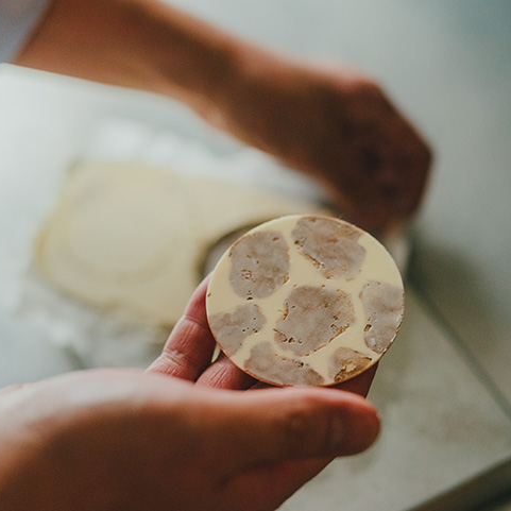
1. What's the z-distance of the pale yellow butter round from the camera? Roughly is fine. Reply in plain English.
Roughly 35 cm from the viewpoint.
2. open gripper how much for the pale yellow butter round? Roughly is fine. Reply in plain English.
Close to 7 cm.
